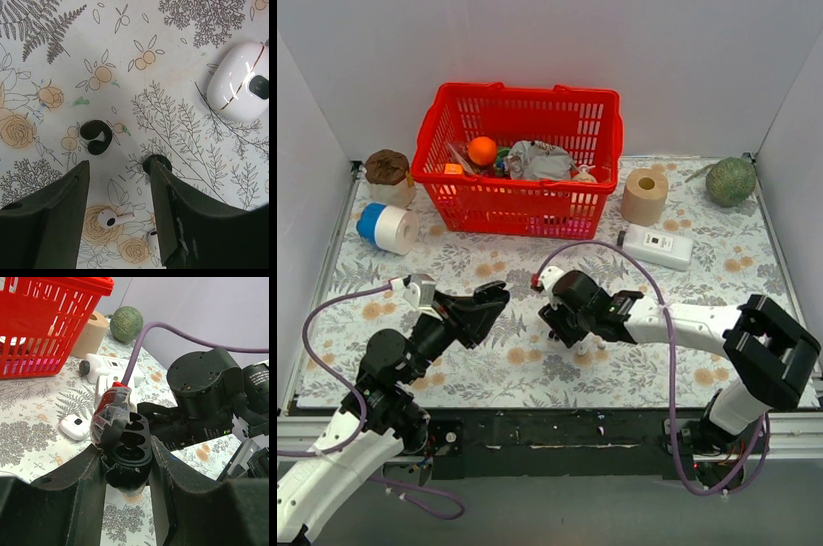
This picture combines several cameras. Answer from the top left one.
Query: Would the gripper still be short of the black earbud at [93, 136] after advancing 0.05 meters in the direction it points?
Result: No.
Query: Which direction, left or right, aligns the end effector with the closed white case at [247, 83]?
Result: Right.
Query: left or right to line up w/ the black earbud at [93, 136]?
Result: Left.
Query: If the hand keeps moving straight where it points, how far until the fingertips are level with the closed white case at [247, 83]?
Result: 0.042 meters.
